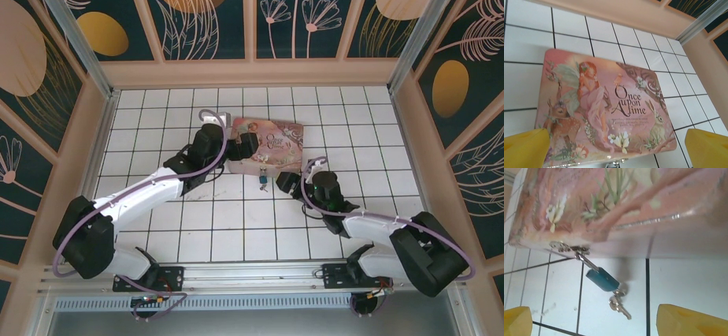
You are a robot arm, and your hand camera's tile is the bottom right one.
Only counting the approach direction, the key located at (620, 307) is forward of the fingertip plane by 72 millimetres.
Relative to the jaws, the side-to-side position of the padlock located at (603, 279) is 10 millimetres to the right.
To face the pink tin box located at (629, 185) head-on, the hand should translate 18 millimetres to the right and 56 millimetres up.
